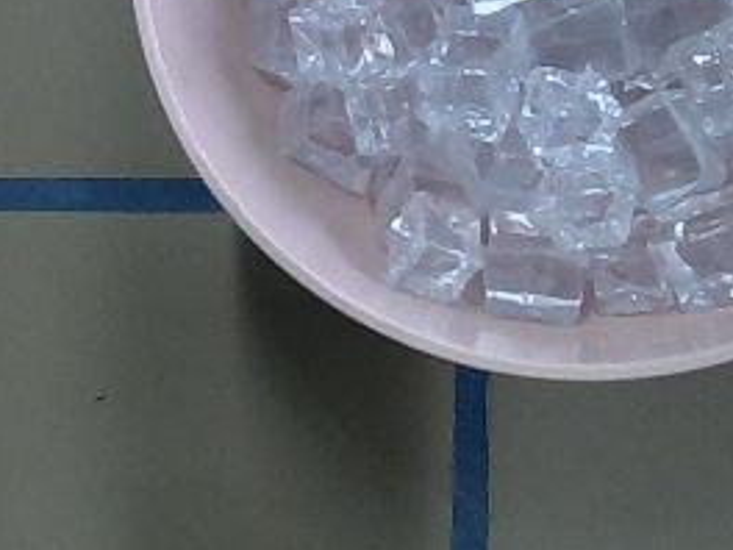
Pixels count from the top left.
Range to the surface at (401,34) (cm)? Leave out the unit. 31.7
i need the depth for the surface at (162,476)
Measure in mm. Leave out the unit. 381
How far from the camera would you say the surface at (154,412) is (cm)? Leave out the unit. 38.2
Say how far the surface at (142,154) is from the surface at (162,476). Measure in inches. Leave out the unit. 3.8
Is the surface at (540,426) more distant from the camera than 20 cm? yep
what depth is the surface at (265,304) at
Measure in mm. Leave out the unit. 379
